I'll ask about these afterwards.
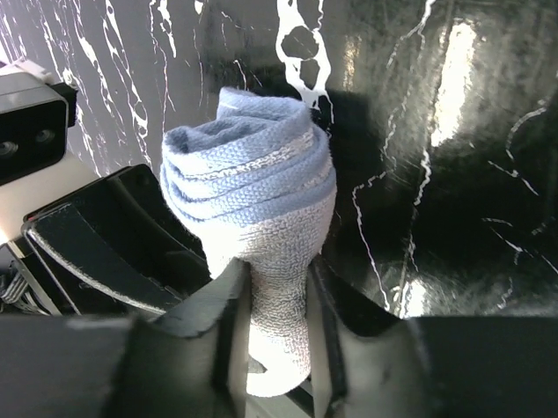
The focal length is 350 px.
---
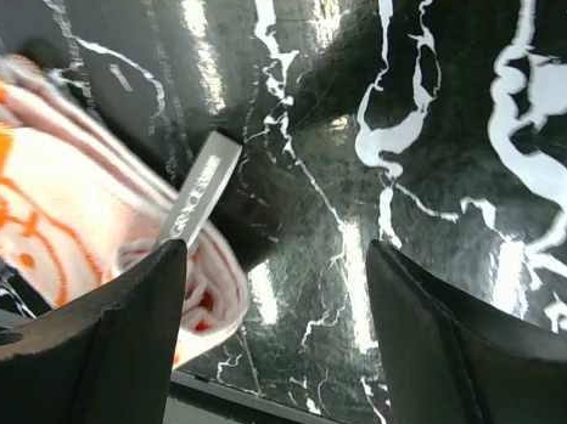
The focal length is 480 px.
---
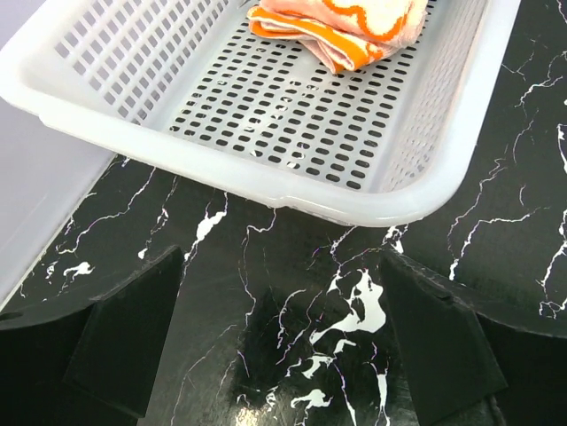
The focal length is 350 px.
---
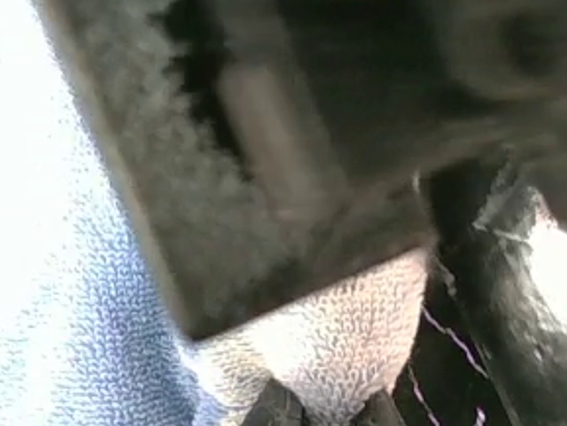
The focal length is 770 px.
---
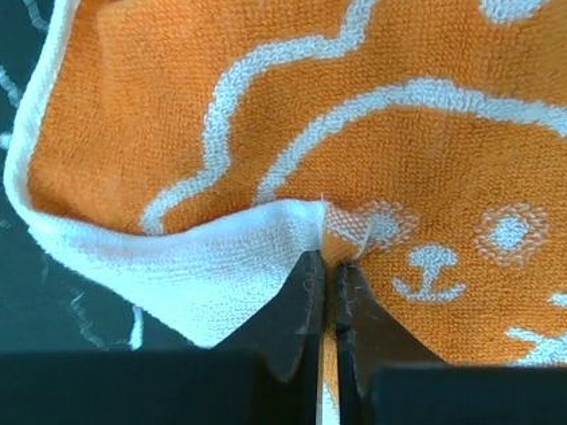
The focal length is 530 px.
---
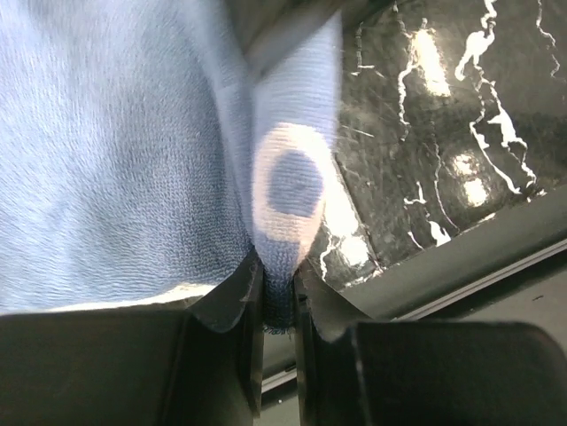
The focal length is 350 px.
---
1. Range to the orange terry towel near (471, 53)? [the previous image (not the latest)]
11.3 cm
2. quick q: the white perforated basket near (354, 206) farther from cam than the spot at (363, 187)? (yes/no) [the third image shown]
No
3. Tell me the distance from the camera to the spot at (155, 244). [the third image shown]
25.7 cm
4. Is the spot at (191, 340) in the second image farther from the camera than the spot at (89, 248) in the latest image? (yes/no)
Yes
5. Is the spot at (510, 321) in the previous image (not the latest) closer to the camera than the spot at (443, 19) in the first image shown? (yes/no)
No
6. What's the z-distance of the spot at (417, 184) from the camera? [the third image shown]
13.4 cm
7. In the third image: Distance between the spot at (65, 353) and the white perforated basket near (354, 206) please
10.2 cm
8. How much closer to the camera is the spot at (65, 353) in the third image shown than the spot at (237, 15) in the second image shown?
6.9 cm
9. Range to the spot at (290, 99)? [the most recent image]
11.5 cm
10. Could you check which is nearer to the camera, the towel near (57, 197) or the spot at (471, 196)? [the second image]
The spot at (471, 196)
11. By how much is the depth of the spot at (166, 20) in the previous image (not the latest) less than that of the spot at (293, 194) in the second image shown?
5.1 cm
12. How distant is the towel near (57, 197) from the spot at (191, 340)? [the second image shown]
9.2 cm
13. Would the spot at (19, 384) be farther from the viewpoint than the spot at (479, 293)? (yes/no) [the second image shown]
No
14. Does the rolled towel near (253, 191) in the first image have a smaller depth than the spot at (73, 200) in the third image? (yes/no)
Yes
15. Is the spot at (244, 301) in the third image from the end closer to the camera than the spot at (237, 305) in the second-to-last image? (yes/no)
Yes
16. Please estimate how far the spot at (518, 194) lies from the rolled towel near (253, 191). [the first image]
7.3 cm
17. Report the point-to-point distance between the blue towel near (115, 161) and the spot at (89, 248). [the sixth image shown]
3.9 cm
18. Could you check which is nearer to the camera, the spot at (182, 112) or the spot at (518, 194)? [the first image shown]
The spot at (518, 194)
